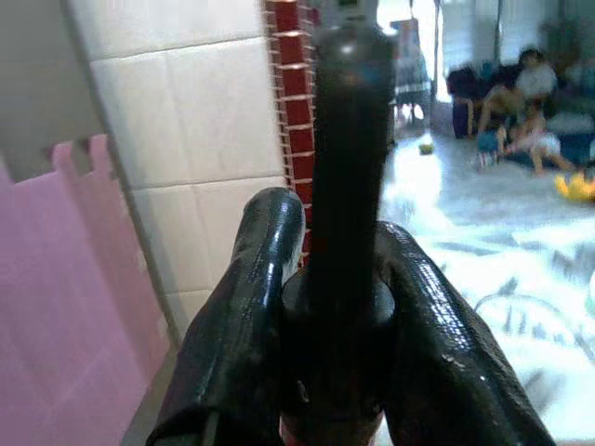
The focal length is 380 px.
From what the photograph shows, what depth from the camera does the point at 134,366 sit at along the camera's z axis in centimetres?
61.5

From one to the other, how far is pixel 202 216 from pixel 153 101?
0.227 m

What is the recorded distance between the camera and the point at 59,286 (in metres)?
0.479

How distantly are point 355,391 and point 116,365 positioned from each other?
1.989 feet

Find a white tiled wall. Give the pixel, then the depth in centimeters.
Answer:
[187, 150], 70.2 centimeters

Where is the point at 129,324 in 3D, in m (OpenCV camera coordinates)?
(-0.279, 0.172, 0.622)

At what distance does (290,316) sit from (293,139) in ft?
2.063

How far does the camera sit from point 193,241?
779 mm

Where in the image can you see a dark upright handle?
[346, 186]

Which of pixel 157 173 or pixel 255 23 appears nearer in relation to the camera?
pixel 255 23

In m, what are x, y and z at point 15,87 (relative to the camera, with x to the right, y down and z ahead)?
(-0.344, -0.160, 0.460)

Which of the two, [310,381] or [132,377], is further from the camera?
[132,377]

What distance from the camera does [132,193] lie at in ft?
2.459

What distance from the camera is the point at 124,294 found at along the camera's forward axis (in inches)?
24.49

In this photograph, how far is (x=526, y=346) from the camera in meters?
1.229

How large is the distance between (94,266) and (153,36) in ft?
1.262

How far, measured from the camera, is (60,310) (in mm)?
474

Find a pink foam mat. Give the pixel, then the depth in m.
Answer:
(65, 308), 0.483 m

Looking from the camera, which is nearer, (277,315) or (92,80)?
(277,315)

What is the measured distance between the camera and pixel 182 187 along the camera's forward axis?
73.3cm
